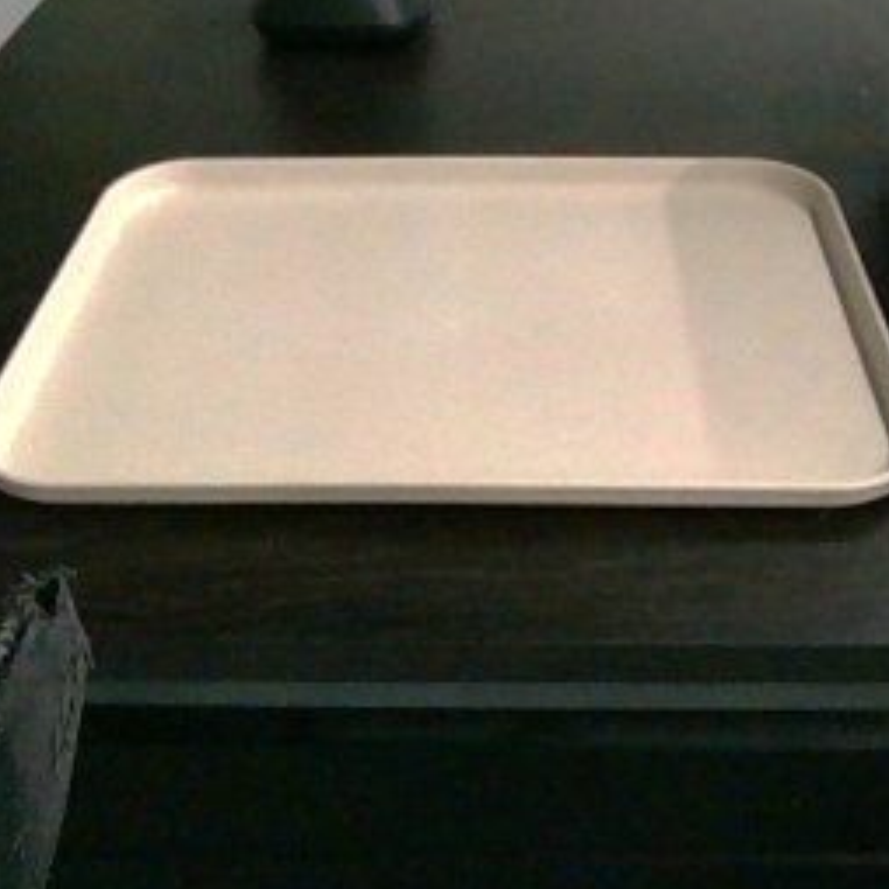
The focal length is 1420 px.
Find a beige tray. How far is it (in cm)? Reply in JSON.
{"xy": [519, 334], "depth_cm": 50.8}
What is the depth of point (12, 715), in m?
0.085
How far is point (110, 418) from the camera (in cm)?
46.6
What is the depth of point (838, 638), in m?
0.381
